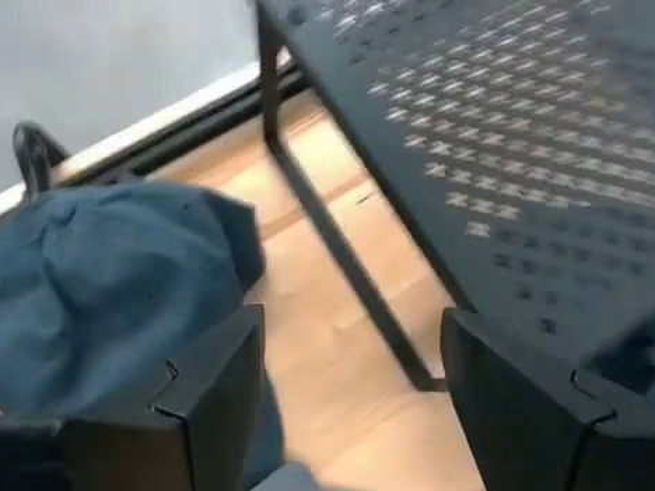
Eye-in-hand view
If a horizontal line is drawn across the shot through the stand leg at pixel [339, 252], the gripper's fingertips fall below it.
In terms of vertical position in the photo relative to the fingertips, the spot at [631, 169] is further up.
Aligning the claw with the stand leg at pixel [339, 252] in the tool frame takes 0.9 cm to the right and 6.5 cm down.
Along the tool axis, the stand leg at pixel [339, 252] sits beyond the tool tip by 24.3 cm.
